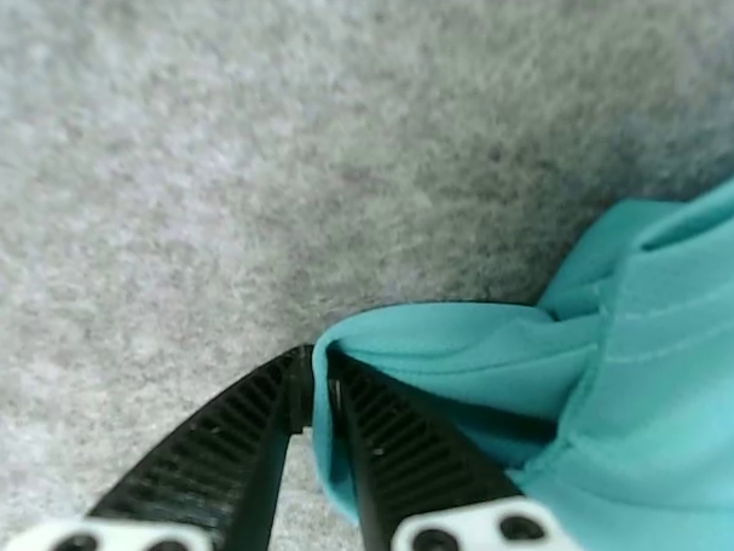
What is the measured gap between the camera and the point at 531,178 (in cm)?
9.9

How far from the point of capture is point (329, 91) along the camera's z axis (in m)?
0.09

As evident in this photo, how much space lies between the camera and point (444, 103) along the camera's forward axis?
9.1 cm

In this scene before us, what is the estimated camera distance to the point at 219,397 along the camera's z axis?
0.341 feet

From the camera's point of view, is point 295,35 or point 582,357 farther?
point 582,357

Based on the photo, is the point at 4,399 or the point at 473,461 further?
the point at 4,399

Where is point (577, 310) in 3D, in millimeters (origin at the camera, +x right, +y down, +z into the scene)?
(40, 7, 107)

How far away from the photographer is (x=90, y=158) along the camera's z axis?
0.303 feet

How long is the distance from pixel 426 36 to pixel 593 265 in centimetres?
5.0

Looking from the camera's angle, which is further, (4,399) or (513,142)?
(4,399)

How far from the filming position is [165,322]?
111 millimetres

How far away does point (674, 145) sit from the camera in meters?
0.10

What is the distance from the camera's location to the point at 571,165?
0.10 m

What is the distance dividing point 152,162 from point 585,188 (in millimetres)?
76

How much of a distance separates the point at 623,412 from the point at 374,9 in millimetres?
88

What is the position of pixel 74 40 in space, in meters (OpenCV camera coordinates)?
(-0.045, -0.036, 0.083)

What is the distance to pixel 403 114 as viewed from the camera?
0.301 feet

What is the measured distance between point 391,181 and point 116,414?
81 millimetres

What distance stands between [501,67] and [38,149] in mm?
78

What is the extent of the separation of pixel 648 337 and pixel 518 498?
1.65 inches

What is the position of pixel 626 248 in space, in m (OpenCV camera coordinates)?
(0.045, -0.005, 0.098)
